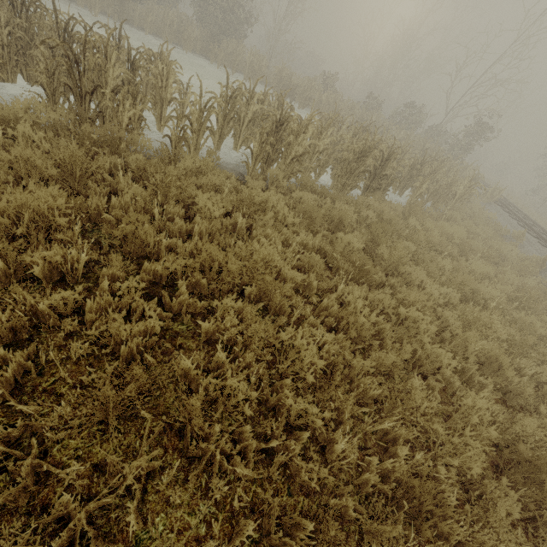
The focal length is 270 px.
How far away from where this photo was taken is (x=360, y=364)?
3.36 metres

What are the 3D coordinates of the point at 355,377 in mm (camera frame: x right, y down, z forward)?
(1017, 1294, 3408)

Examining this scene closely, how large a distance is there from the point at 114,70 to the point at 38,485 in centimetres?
721

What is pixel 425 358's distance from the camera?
4340mm

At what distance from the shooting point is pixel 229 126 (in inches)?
351

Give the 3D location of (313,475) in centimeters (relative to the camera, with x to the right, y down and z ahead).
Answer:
(35, 179, 243)

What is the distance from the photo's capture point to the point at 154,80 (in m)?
6.66

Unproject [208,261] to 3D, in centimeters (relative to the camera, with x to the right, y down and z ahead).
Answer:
(-87, -17, 365)

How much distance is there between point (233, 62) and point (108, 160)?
61.6 feet

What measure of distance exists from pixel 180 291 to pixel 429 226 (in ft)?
26.4

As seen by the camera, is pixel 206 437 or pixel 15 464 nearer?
pixel 15 464

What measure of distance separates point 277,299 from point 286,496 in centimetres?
205

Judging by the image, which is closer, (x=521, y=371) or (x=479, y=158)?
(x=521, y=371)

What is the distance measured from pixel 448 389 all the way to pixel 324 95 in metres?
20.2

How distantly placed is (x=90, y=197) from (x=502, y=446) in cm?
674

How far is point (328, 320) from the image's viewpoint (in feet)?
13.1

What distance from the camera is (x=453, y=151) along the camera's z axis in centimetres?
2183

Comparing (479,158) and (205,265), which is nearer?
(205,265)

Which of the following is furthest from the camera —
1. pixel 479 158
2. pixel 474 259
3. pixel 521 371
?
pixel 479 158

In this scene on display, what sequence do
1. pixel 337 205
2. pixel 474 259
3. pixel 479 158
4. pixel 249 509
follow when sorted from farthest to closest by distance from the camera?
pixel 479 158
pixel 474 259
pixel 337 205
pixel 249 509

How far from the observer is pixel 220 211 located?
190 inches

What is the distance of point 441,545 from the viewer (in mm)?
2434

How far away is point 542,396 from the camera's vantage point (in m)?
4.38
